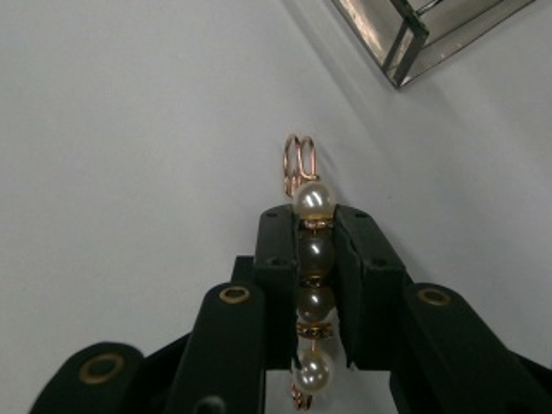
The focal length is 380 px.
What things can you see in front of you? Beaded pearl jewellery, metal-edged glass box
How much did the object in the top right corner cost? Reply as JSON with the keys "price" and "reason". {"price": null, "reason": "I can't tell the price from the photo"}
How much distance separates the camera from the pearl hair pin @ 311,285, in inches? 3.4in or so.
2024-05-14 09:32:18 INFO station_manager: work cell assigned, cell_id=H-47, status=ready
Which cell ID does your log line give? H-47
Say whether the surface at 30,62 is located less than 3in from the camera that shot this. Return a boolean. False
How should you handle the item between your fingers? Grip lightly, don't bend the wire
